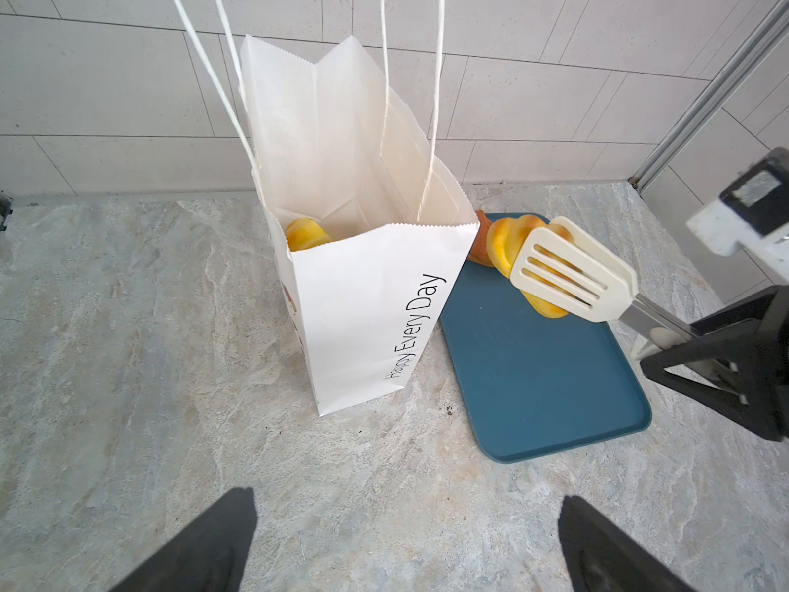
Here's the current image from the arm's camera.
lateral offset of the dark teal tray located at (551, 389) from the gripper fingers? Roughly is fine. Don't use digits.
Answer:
Two hundred two millimetres to the right.
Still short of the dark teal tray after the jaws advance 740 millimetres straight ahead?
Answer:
No.
